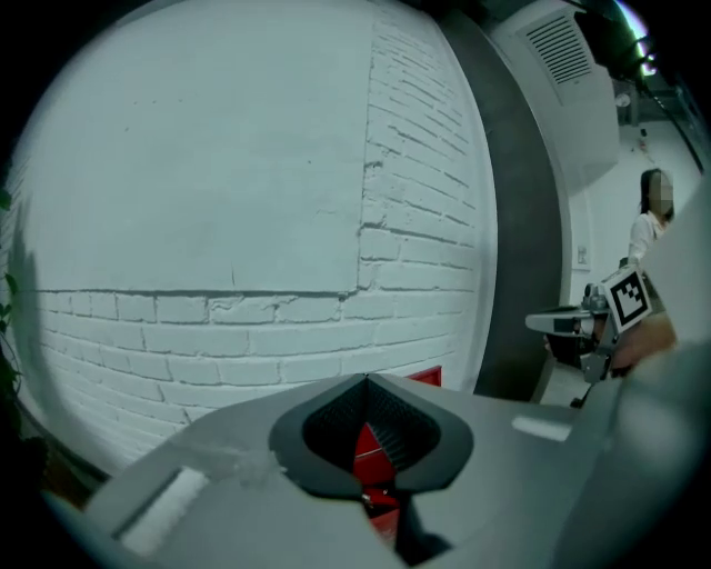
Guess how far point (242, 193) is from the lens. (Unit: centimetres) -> 22.9 centimetres
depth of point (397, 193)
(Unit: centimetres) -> 33.1 centimetres
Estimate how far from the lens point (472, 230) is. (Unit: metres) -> 0.428 metres
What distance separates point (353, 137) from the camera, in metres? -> 0.279 metres
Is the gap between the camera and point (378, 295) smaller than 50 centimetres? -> yes
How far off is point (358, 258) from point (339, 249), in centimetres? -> 4.0 centimetres
